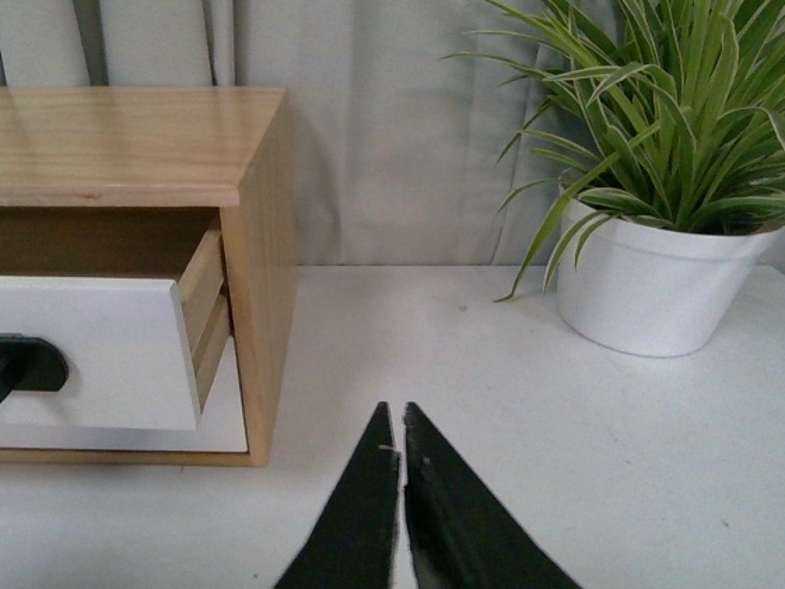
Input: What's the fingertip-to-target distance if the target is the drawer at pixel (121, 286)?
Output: ~15.5 centimetres
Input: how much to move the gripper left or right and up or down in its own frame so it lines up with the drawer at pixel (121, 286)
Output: 9.4 centimetres to the left and 4.0 centimetres down
